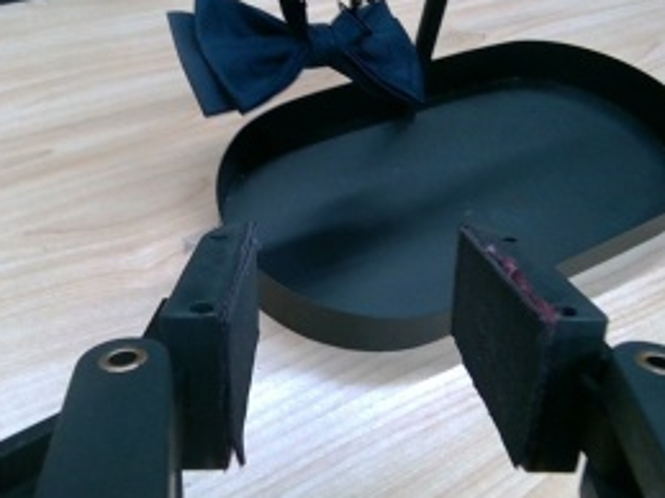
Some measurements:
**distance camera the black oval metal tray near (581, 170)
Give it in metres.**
0.345 metres or so.

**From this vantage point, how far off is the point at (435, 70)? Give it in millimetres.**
Roughly 356 millimetres.

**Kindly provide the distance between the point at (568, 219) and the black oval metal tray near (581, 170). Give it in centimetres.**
4.6 centimetres or so.

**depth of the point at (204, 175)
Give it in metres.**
The point at (204, 175) sits about 0.312 metres away.

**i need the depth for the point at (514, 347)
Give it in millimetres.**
Roughly 82 millimetres.

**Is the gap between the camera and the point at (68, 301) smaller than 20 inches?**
yes

